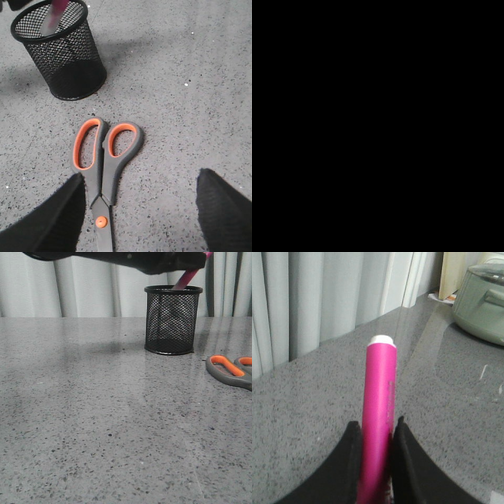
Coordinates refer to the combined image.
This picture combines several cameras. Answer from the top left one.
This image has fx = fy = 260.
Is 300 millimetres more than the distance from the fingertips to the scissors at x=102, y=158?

Yep.

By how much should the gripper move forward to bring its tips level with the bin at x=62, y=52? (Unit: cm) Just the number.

20.3

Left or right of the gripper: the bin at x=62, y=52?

left

